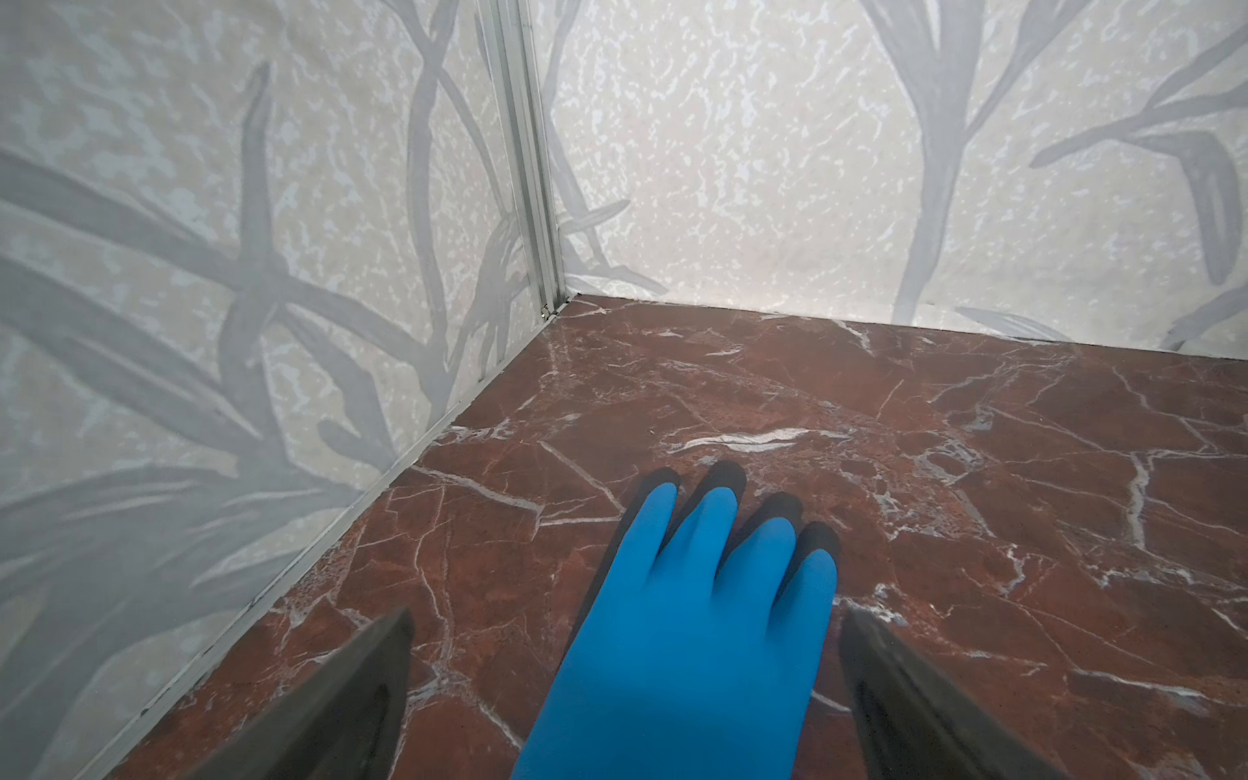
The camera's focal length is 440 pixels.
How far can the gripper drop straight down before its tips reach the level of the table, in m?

0.109

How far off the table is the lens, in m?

0.205

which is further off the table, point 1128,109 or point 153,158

point 153,158

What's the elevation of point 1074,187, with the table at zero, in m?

0.105

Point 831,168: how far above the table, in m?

0.118

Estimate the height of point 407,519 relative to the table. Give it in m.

0.000

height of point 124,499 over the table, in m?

0.050

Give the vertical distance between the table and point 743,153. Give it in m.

0.130

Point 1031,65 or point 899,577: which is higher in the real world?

point 1031,65

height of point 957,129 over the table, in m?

0.146

